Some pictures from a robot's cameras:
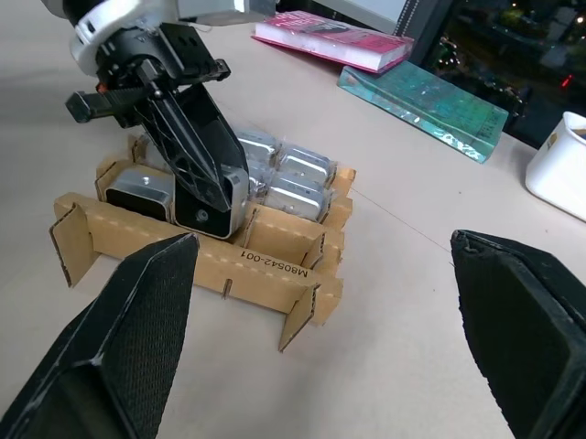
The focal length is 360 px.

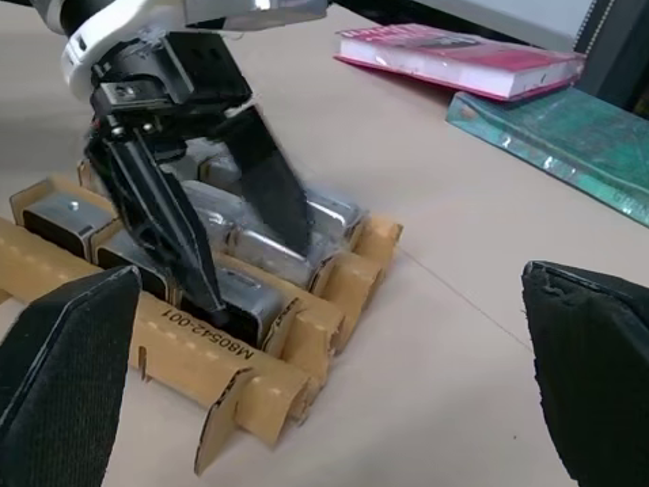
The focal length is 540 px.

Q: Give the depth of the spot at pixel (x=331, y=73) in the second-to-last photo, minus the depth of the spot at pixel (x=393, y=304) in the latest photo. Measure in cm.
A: 27
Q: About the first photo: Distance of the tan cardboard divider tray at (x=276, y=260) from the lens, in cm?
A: 23
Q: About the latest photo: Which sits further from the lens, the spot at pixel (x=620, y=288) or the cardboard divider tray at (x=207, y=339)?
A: cardboard divider tray at (x=207, y=339)
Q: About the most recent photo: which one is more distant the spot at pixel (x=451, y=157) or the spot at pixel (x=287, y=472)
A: spot at pixel (x=451, y=157)
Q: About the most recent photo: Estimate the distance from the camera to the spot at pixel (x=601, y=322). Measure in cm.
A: 8
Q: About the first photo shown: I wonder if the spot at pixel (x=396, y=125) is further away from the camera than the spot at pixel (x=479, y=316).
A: yep
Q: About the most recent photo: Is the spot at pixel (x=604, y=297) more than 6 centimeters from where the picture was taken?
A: yep
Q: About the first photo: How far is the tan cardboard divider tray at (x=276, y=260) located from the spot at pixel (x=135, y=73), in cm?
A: 13
